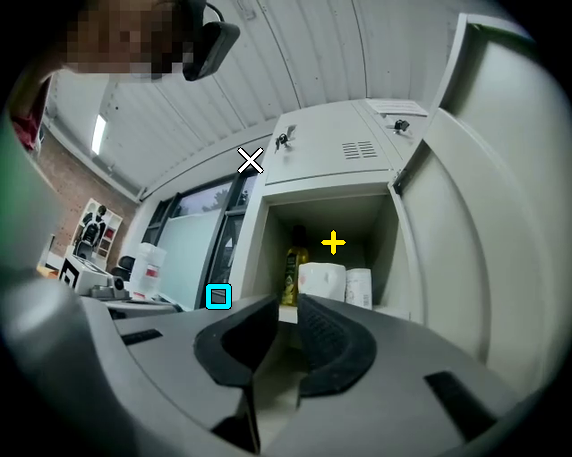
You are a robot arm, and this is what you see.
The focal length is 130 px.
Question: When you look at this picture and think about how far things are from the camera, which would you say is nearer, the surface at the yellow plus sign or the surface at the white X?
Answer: The surface at the yellow plus sign

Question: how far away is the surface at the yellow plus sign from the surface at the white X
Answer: Roughly 160.3 centimetres

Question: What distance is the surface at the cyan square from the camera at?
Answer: Roughly 101.2 centimetres

